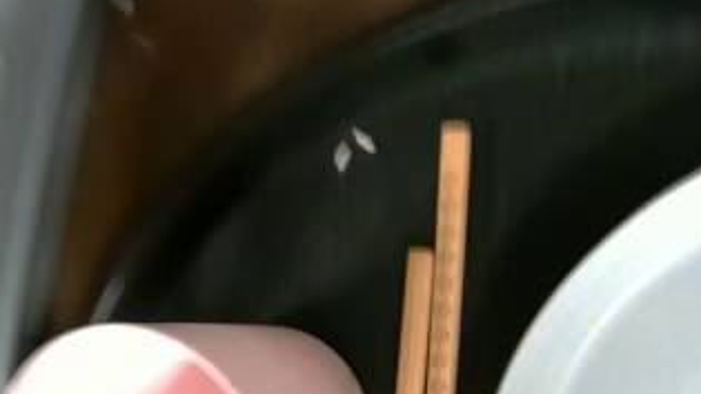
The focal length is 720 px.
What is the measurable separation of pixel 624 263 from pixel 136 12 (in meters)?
0.17

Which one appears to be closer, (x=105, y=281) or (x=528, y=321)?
(x=528, y=321)

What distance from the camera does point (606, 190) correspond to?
0.20 meters

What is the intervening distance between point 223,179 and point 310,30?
53 mm

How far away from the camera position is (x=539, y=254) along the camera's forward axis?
0.20 meters

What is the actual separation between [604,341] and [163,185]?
5.19 inches

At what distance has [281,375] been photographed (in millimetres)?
166

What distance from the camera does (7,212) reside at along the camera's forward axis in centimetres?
21.5

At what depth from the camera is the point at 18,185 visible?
218mm

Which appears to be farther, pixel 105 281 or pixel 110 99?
pixel 110 99

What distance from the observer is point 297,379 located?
172 millimetres

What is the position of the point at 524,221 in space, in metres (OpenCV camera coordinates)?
(0.045, 0.007, 0.202)

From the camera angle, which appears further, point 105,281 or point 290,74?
point 105,281

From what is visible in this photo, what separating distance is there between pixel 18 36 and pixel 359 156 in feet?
0.35

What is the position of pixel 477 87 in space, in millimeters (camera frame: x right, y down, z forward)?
(33, -29, 208)

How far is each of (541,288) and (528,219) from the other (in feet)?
0.06

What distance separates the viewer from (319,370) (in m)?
0.19

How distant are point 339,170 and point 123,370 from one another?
87 mm

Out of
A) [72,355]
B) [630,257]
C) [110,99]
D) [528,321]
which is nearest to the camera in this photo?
[72,355]

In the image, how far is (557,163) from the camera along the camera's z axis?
20.0 centimetres

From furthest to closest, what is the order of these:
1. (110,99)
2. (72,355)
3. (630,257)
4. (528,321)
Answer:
(110,99) → (528,321) → (630,257) → (72,355)

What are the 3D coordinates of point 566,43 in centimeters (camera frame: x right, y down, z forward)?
(5.3, -3.8, 19.9)

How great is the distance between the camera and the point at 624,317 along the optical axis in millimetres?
186
